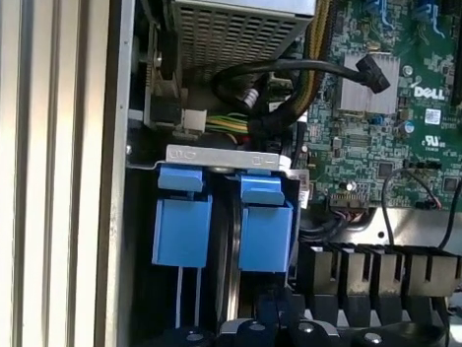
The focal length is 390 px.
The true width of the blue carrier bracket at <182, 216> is 2.1 cm.
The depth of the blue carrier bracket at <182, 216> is 15.2 cm.
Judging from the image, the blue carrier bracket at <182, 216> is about 4.0 cm long.
